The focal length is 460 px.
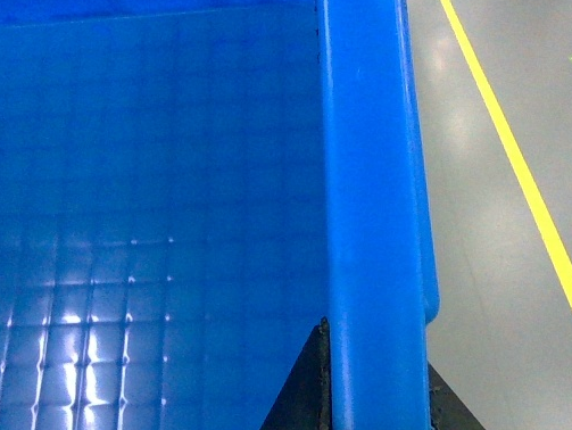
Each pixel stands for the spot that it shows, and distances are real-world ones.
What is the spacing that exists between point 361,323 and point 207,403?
0.183m

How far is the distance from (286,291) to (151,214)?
3.44 inches

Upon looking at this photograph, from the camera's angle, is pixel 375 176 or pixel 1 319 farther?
pixel 1 319

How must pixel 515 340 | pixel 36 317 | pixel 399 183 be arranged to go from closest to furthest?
pixel 399 183 < pixel 36 317 < pixel 515 340

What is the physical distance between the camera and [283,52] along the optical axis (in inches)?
11.05

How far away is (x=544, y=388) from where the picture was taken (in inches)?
43.45

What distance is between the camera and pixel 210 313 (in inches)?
9.39

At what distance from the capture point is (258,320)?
23.8cm

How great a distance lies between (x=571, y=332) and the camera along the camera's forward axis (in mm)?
1190

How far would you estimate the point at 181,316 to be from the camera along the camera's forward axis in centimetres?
23.9

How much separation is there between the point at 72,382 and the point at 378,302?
0.214 m

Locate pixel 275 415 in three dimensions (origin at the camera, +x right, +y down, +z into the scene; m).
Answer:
(-0.002, 0.032, 0.070)

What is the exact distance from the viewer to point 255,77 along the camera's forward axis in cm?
27.7

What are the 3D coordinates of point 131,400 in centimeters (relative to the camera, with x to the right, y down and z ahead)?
(-7.7, 9.3, 22.8)

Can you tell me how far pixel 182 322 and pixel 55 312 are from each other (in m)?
0.072

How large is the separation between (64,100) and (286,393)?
267 mm

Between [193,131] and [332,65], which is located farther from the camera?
[193,131]

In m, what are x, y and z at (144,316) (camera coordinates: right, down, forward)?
(-0.074, 0.054, 0.241)

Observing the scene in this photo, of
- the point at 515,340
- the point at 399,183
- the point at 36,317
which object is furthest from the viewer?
the point at 515,340

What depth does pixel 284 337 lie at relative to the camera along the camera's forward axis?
9.38 inches

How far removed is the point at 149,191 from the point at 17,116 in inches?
3.90

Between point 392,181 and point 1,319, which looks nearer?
point 392,181

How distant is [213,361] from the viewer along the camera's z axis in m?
0.232
